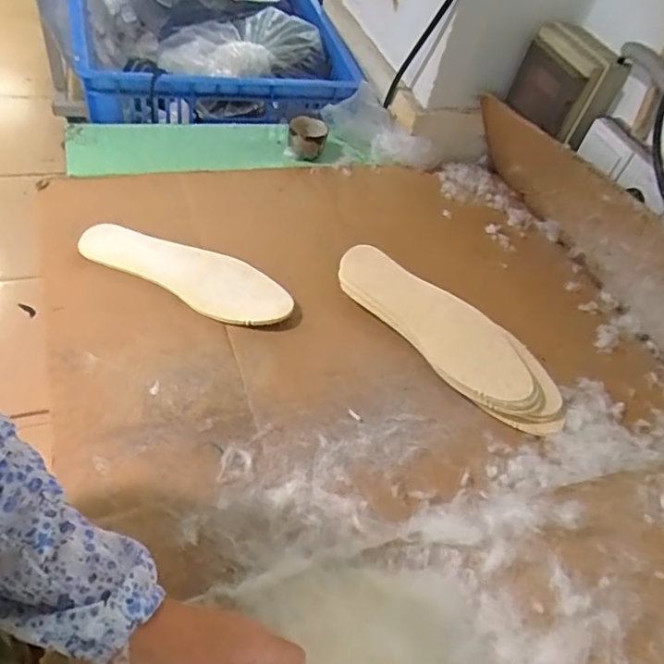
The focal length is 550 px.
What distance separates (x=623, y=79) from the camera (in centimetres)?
78.2

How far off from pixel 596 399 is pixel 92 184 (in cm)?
70.6

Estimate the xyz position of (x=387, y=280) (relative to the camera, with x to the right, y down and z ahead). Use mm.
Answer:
(68, -63, 676)

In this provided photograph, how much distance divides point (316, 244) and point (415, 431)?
0.934ft

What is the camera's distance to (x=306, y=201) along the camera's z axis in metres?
0.79

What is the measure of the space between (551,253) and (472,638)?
0.62 m

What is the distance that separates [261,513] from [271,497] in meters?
0.02

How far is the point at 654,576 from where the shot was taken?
449 mm

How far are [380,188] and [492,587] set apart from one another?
601mm

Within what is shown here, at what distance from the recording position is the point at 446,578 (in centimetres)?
44.5

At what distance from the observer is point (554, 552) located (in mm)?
453

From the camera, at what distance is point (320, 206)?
0.78 m

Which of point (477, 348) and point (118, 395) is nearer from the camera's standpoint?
point (118, 395)

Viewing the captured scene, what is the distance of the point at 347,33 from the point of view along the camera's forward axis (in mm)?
1049

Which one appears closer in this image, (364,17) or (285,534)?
(285,534)

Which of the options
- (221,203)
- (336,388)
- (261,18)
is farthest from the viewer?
(261,18)

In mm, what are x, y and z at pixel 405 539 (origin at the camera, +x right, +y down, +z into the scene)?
(61, 172, 452)

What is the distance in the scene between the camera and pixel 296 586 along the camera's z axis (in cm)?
42.6

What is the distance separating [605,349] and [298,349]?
41.6 centimetres

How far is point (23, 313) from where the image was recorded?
1463 mm

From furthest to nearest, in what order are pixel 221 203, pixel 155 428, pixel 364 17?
pixel 364 17, pixel 221 203, pixel 155 428

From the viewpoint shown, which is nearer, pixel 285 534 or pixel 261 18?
pixel 285 534

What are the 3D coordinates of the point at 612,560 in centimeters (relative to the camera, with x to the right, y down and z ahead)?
(23.4, 19.1, 45.7)
